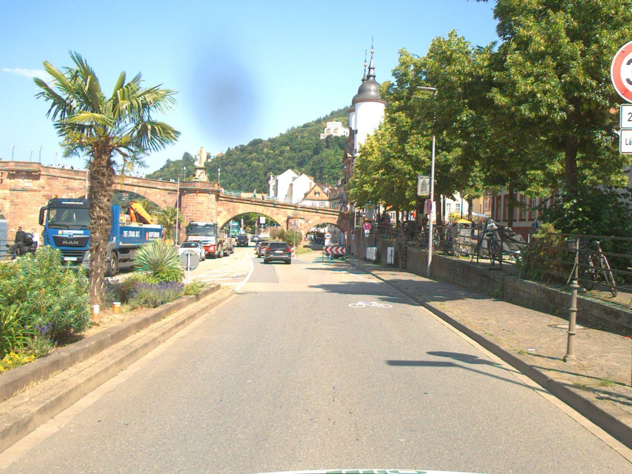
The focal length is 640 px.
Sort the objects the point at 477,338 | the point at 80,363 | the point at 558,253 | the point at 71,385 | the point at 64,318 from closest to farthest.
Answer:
the point at 71,385
the point at 80,363
the point at 64,318
the point at 477,338
the point at 558,253

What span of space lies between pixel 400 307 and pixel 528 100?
5334mm

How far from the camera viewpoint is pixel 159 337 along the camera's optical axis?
9.04m

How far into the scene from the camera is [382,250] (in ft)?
146

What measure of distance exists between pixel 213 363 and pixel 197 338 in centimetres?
210

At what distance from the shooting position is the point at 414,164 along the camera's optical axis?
27.2 m

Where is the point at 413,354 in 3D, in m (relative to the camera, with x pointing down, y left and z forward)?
(1.47, -1.27, 8.31)

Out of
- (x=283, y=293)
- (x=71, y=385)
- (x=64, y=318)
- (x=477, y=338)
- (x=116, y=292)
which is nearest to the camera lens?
(x=71, y=385)

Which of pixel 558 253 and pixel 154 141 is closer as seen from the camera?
pixel 154 141

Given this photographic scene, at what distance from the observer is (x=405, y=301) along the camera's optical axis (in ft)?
52.1

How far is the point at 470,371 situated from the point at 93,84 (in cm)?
672

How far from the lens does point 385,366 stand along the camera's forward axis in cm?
759

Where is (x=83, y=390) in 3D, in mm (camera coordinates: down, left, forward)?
(1366, 2168, 6063)

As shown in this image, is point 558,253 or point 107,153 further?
point 558,253

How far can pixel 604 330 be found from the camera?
9.84 m

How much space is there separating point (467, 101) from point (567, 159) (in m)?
2.66

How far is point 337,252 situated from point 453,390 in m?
47.2

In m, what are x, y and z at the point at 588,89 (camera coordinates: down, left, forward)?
(-2.56, -4.97, 11.42)

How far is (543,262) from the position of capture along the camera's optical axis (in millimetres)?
14378

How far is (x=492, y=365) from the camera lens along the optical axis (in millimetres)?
7684

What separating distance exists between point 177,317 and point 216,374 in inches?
162

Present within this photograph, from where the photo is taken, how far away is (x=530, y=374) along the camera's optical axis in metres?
7.19
